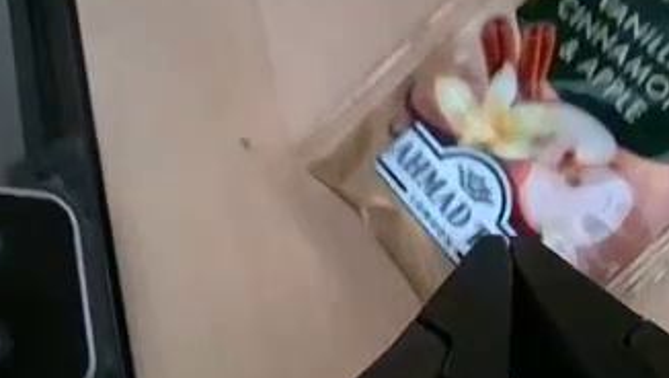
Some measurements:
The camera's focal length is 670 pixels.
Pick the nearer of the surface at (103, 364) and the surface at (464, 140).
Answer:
the surface at (464, 140)
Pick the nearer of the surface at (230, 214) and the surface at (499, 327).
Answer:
the surface at (499, 327)
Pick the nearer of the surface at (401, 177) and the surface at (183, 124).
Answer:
the surface at (401, 177)
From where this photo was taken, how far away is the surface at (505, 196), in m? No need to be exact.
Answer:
0.12 metres
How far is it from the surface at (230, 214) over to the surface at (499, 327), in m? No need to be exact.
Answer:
0.09 metres
